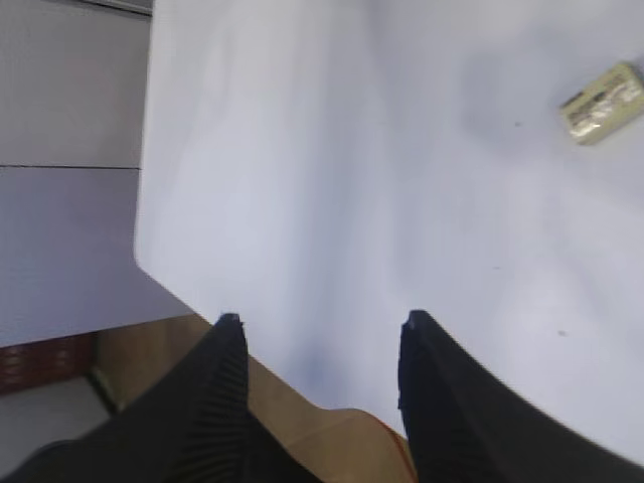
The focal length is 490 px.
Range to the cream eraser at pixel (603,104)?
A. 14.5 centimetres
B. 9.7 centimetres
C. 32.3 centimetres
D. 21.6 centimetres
D
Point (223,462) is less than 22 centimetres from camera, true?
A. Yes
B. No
A
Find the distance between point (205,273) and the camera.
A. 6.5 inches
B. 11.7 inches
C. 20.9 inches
C
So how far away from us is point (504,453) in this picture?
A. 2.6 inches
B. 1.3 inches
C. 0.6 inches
A
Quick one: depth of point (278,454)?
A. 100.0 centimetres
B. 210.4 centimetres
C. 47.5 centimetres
C
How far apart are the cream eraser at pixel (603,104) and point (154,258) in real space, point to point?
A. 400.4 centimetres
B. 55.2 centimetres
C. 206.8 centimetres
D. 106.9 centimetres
B
